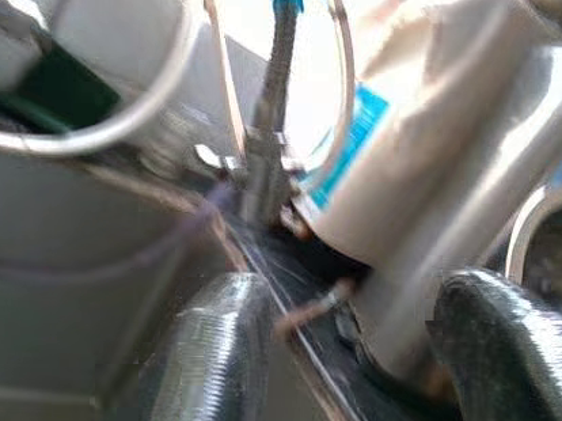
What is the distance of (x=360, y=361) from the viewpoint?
0.35 metres

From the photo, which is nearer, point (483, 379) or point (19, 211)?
point (483, 379)

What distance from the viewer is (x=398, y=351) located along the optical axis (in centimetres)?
33.7

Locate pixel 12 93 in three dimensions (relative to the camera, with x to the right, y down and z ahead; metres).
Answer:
(-0.195, -0.085, 0.416)

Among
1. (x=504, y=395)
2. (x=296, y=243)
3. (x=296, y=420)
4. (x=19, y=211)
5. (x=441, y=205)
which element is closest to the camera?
(x=504, y=395)

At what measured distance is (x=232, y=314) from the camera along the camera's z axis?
7.5cm

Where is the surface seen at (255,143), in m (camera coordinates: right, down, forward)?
(-0.013, -0.037, 0.310)

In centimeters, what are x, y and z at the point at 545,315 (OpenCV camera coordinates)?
(3.6, 1.4, 6.9)

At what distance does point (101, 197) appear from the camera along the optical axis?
0.42 meters

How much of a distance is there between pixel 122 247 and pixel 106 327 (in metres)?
0.08

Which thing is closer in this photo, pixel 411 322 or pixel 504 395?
pixel 504 395

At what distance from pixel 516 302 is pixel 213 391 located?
4.4cm

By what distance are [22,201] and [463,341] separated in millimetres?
385

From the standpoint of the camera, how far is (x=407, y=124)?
15.33 inches

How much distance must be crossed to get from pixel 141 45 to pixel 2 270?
20.3 centimetres

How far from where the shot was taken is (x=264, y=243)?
0.45m

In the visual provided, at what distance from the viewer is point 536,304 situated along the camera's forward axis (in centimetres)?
7.3

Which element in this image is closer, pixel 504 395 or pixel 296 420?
pixel 504 395

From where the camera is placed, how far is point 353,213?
1.402ft

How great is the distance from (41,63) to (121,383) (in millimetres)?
273

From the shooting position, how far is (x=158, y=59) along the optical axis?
450 mm

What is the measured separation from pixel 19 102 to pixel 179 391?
397 millimetres

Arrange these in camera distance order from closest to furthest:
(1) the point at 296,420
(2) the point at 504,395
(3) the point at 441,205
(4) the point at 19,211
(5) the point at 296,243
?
(2) the point at 504,395
(1) the point at 296,420
(3) the point at 441,205
(4) the point at 19,211
(5) the point at 296,243
